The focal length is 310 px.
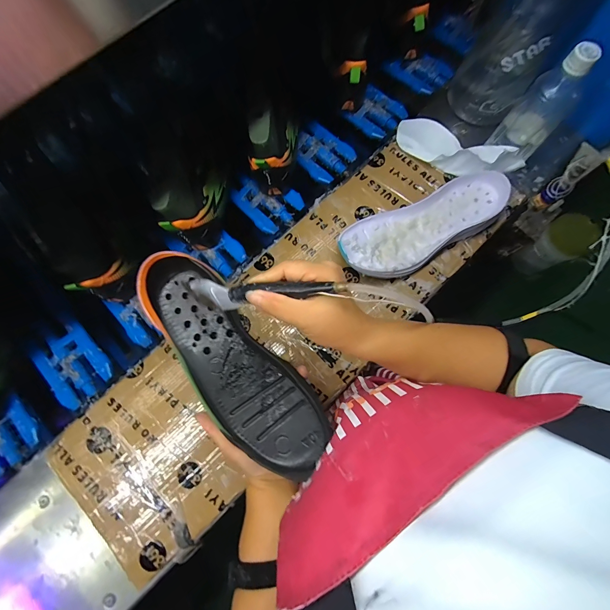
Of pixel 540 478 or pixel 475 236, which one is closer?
pixel 540 478

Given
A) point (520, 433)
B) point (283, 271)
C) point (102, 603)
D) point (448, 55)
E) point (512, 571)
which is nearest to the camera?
point (512, 571)

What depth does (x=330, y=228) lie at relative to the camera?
0.501 metres

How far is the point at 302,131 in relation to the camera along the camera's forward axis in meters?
0.600

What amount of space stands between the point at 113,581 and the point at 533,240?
2.769 ft

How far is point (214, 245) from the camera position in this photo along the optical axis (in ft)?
1.765

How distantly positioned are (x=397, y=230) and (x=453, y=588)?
1.379 feet

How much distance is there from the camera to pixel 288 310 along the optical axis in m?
0.259

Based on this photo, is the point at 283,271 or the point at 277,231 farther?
the point at 277,231

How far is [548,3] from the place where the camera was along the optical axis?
17.01 inches

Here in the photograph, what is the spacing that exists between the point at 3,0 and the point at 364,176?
52.0 cm

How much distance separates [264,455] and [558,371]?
292 mm

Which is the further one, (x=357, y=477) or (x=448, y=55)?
(x=448, y=55)

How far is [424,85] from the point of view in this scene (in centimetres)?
62.3

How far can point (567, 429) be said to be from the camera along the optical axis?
0.189 m

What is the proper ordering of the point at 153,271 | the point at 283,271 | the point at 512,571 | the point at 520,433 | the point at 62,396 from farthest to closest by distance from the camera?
the point at 62,396
the point at 153,271
the point at 283,271
the point at 520,433
the point at 512,571

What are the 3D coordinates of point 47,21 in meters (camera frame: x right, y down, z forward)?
(-0.349, -0.385, 0.419)

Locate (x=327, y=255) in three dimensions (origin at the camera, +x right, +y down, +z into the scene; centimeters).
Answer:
(3.6, -8.0, 49.5)

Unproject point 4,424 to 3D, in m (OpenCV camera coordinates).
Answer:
(-0.466, 0.185, 0.480)

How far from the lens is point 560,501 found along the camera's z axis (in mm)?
160

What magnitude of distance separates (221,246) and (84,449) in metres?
0.361

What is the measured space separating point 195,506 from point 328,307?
1.142ft

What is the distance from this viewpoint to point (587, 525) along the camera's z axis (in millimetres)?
150
